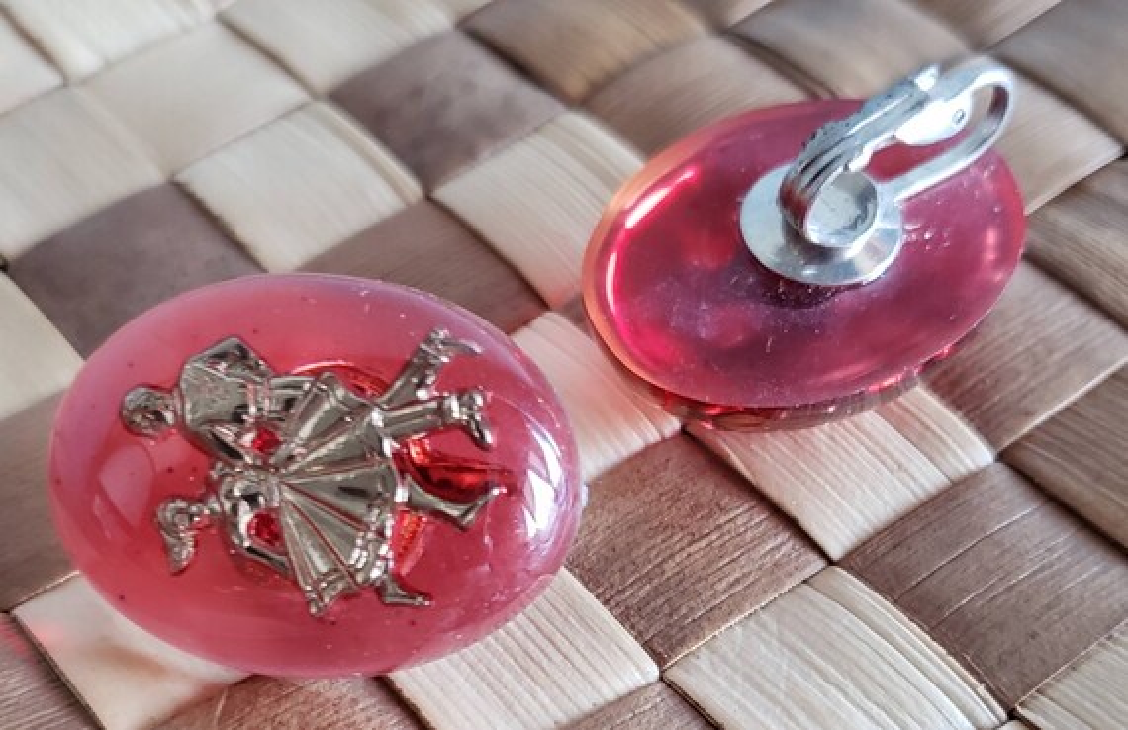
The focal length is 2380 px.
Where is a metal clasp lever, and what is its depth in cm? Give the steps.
Pixel: (861, 206)
Endpoints: (760, 262), (1004, 68)
Size in pixels = sqrt((1004 - 760)**2 + (262 - 68)**2) = 312 px
Actual size ~ 1.5 cm
Depth = focal length * actual size / size in pixels = 2380 * 1.5 / 312 = 11.4 cm
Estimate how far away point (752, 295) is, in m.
0.112
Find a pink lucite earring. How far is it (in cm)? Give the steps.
Pixel: (315, 473)
Endpoints: (50, 461), (580, 489)
Size in pixels = sqrt((580 - 50)**2 + (489 - 461)**2) = 531 px
Actual size ~ 2.2 cm
Depth = focal length * actual size / size in pixels = 2380 * 2.2 / 531 = 9.9 cm
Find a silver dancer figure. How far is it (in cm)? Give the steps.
Pixel: (307, 465)
Endpoints: (125, 426), (497, 485)
Size in pixels = sqrt((497 - 125)**2 + (485 - 426)**2) = 377 px
Actual size ~ 1.6 cm
Depth = focal length * actual size / size in pixels = 2380 * 1.6 / 377 = 10.1 cm
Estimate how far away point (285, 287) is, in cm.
10.6
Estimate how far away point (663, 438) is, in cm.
11.2
